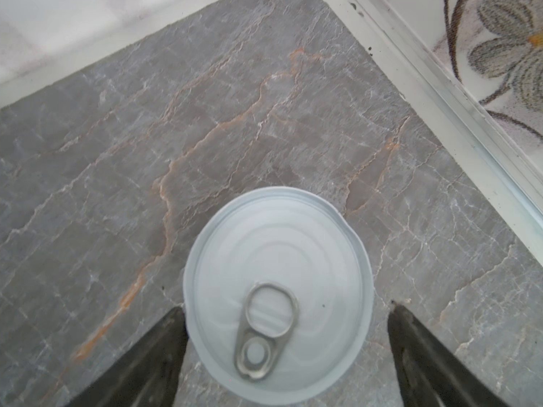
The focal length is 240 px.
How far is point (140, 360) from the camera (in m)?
0.07
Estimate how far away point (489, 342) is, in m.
0.15
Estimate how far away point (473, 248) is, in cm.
16.3
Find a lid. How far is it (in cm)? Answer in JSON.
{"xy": [279, 238], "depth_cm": 10.2}
